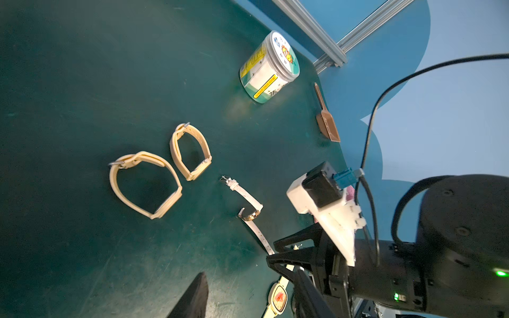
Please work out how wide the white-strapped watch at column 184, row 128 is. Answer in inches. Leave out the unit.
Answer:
1.9
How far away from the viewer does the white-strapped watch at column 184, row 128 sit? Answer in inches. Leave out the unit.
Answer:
8.7
